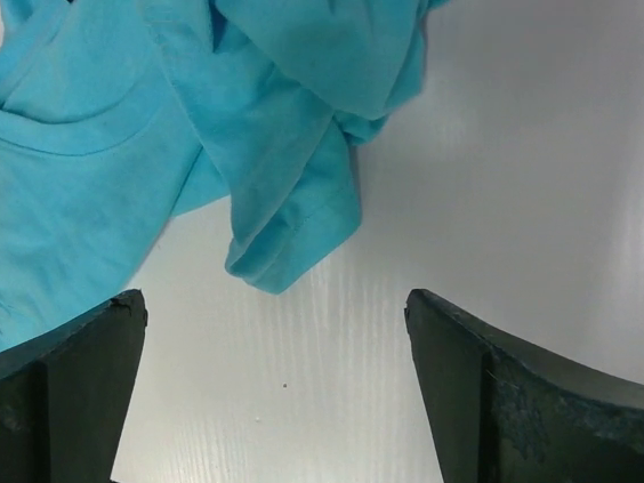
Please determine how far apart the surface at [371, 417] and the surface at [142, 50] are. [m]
Around 0.197 metres
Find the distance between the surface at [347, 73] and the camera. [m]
Around 0.155 metres
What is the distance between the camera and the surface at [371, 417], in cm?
Around 23.6 centimetres
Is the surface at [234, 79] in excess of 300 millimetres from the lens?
No
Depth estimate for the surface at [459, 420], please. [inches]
Around 4.4 inches
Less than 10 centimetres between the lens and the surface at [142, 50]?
No
